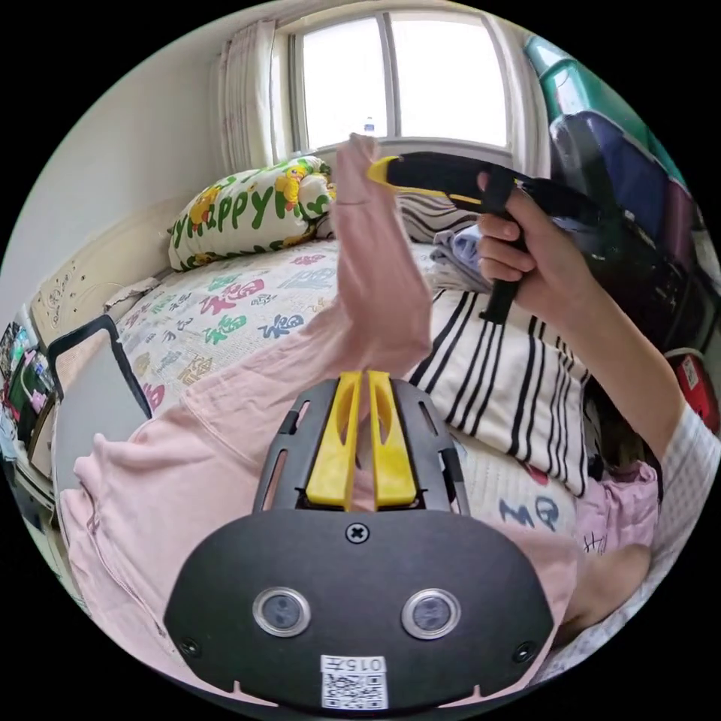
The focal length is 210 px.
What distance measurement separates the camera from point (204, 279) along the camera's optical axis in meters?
0.813

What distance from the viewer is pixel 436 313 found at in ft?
1.198

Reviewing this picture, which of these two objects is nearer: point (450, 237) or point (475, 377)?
point (475, 377)

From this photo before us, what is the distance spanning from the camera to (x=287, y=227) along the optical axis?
2.862 ft

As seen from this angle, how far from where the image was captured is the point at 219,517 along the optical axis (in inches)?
6.18

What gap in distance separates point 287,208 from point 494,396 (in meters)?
1.110

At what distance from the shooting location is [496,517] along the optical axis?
0.550 feet

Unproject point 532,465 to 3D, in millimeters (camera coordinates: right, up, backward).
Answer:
(217, -125, -199)

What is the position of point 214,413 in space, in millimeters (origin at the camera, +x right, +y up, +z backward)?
(-213, -66, -252)

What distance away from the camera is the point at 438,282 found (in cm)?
45.2

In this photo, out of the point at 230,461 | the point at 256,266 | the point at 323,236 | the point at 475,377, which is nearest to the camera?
the point at 230,461

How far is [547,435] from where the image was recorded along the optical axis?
215mm

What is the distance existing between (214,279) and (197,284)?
0.400 ft

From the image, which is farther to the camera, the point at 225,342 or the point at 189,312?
the point at 189,312

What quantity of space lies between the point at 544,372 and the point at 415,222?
2.942 ft

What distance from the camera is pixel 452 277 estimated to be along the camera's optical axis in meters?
0.452

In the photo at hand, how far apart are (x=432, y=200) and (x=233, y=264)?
3.504ft

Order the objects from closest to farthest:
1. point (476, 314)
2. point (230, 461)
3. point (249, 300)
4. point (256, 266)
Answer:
point (230, 461) → point (476, 314) → point (249, 300) → point (256, 266)

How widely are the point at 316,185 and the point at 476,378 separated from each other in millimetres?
1166

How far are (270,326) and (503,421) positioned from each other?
45.6 centimetres

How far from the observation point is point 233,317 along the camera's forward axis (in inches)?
18.66

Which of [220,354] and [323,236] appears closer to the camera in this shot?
[220,354]

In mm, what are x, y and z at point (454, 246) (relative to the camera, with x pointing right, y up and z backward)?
(216, 287, -427)
